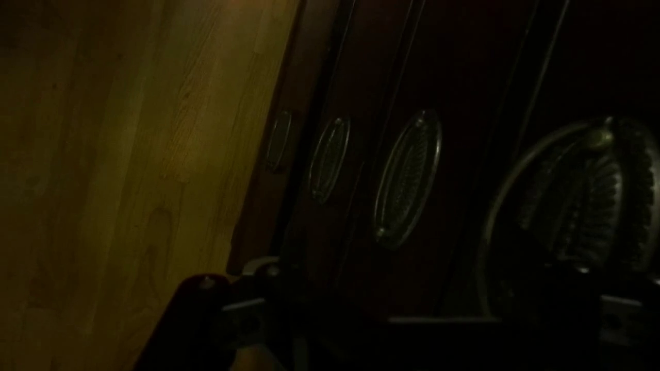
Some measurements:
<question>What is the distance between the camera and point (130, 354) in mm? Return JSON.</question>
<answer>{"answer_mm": 837}</answer>
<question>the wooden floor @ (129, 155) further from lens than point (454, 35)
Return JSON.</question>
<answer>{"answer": true}</answer>
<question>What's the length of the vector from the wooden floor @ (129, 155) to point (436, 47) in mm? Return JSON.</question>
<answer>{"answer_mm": 674}</answer>
